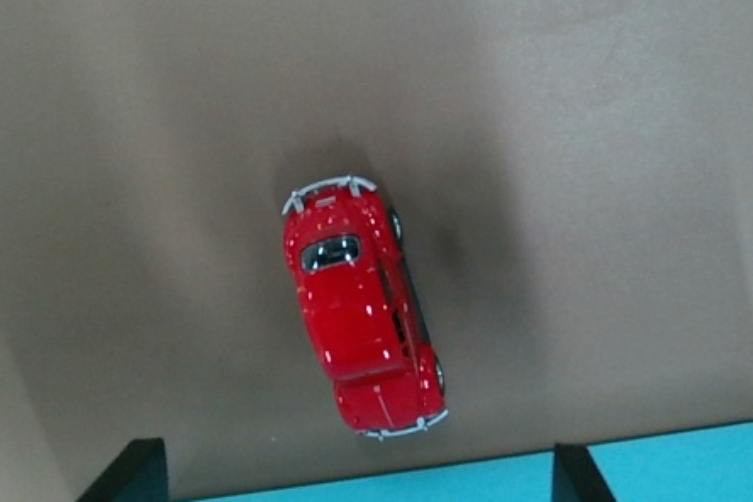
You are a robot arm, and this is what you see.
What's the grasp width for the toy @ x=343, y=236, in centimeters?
4.6 cm
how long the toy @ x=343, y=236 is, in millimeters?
111 mm
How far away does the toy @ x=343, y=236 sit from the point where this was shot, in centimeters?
25.2 cm
